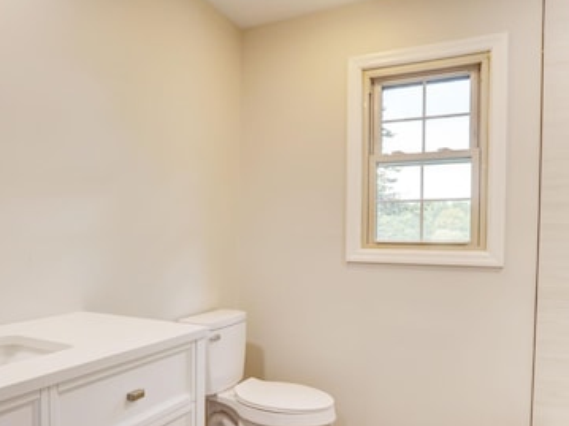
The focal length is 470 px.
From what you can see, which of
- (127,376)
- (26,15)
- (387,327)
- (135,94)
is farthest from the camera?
(387,327)

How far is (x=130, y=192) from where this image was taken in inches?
78.6

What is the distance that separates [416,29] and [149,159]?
149 centimetres

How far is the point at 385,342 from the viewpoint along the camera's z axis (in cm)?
249

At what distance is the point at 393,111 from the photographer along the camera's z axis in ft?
8.63

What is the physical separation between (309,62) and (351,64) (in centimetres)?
24

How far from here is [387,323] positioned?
2.49 meters

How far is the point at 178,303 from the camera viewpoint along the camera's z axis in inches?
89.5

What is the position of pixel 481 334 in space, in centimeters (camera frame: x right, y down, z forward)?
(93, 59, 232)

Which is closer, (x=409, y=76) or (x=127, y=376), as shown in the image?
(x=127, y=376)

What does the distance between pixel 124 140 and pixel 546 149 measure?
186 cm

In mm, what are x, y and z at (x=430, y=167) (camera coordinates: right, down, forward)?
(733, -224, 2534)

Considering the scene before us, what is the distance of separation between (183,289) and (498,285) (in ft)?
4.97

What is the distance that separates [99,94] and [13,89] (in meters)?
0.38

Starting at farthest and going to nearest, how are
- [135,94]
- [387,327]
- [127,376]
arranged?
[387,327] > [135,94] > [127,376]

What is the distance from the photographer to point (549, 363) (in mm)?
2197

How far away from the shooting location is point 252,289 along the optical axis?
280cm

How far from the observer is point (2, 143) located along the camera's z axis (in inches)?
57.9

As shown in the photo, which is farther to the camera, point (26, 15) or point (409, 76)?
point (409, 76)

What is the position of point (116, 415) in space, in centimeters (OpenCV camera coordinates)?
(-42, 51, 111)

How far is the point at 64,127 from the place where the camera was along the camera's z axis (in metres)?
1.69

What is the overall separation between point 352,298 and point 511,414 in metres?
0.91

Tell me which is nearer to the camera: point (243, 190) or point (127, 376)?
point (127, 376)
